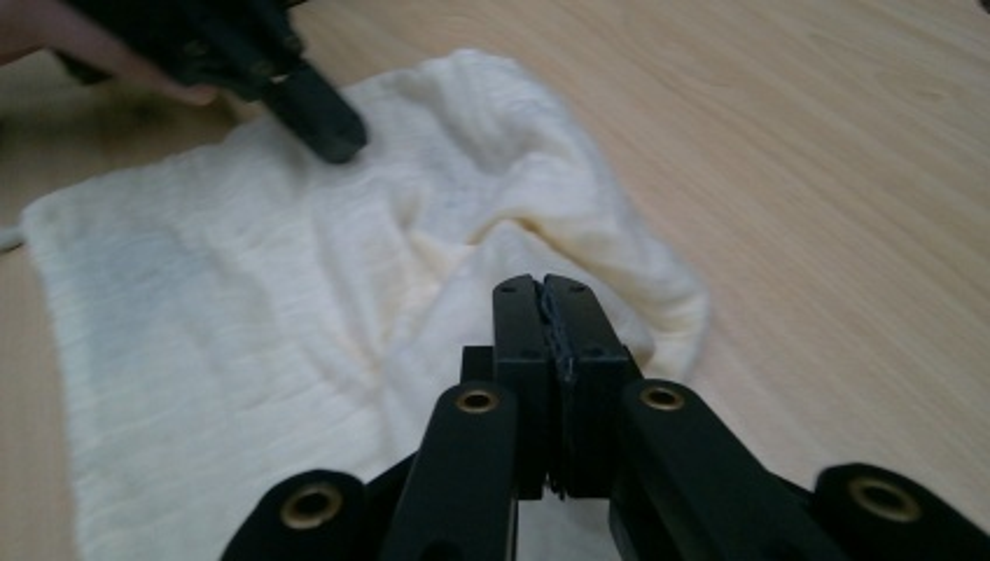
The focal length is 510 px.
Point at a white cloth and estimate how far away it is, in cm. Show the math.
Pixel: (269, 279)
Edge pixels: (65, 400), (623, 199)
Size in pixels = √((623 - 65)² + (400 - 199)²) = 593 px
Physical size ≈ 20.9 cm
Distance from the camera = focal length × physical size / size in pixels = 510 × 20.9 / 593 = 18.0 cm
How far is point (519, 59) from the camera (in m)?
0.264
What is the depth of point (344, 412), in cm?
16.6
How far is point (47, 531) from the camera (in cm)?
15.3
